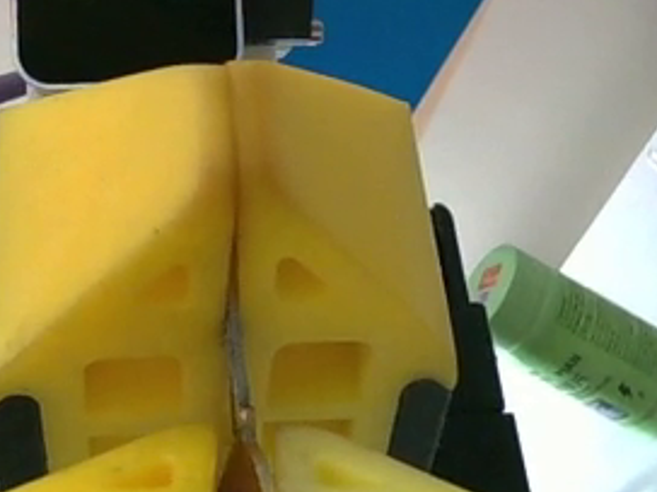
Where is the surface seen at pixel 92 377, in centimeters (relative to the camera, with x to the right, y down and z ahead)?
(-2.3, 1.3, 9.4)

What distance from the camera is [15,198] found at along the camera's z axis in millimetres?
96

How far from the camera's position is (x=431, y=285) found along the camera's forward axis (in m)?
0.10

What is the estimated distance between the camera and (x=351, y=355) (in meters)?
0.10

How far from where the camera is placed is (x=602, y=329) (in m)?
0.46

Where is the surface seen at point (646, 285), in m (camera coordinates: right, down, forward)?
(0.176, 0.020, 0.556)

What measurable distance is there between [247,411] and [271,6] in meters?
0.10

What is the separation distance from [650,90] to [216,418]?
0.64 metres

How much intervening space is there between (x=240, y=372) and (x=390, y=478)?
0.02 meters

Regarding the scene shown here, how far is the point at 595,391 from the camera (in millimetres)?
467

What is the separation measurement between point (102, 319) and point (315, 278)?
0.065 ft

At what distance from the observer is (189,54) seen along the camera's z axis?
0.17 m

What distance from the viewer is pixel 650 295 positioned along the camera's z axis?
54.7cm

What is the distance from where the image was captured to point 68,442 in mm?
98

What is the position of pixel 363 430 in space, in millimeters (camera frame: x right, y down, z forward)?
(3, 19, 104)

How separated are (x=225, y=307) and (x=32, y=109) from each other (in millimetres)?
31

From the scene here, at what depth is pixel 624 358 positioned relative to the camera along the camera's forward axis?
46.3 centimetres

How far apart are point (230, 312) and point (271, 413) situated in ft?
0.05
